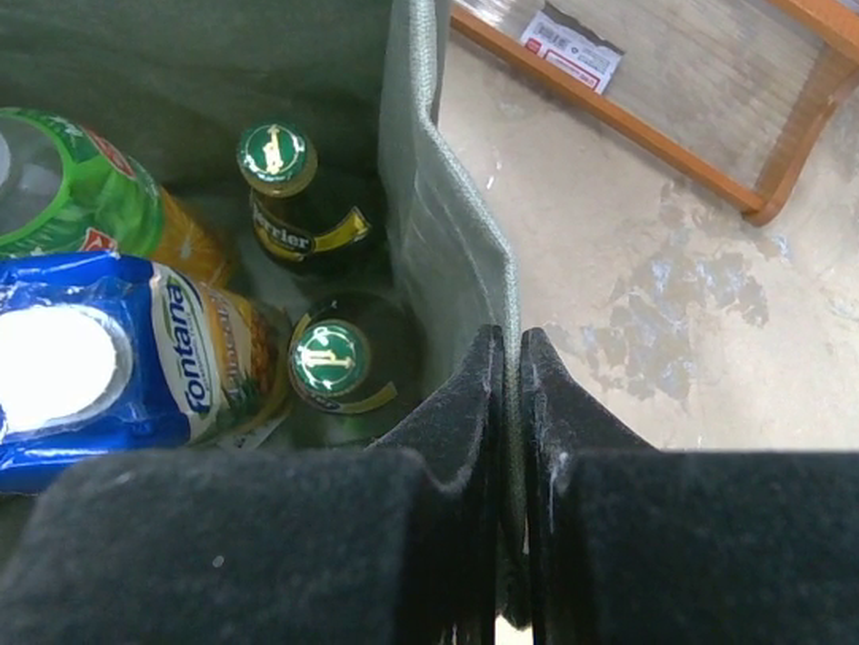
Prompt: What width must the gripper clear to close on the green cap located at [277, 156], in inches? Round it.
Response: 1 inch.

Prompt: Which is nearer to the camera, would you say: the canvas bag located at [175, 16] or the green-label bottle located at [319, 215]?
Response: The canvas bag.

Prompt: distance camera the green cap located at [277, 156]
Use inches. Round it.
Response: 9 inches.

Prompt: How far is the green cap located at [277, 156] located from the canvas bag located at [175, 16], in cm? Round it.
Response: 6 centimetres.

